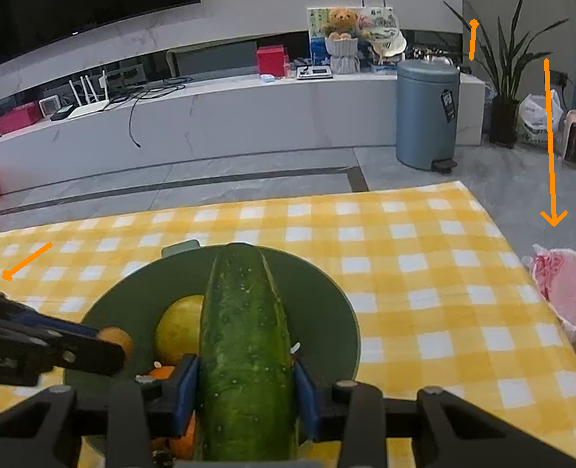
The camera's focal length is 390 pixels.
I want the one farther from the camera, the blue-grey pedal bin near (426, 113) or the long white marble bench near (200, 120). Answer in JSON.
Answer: {"estimate": "long white marble bench"}
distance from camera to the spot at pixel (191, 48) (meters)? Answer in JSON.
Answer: {"estimate_m": 1.67}
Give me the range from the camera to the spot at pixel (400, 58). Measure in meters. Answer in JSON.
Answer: {"estimate_m": 1.58}
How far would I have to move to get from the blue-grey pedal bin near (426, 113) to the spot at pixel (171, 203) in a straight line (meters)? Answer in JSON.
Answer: {"estimate_m": 1.00}
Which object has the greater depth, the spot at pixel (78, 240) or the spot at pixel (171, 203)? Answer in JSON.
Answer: {"estimate": "spot at pixel (171, 203)"}
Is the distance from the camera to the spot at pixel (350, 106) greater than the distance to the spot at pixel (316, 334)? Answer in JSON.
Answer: {"estimate": true}
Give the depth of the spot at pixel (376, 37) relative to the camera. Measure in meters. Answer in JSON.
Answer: {"estimate_m": 1.56}
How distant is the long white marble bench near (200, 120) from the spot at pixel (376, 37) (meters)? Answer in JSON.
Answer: {"estimate_m": 0.86}
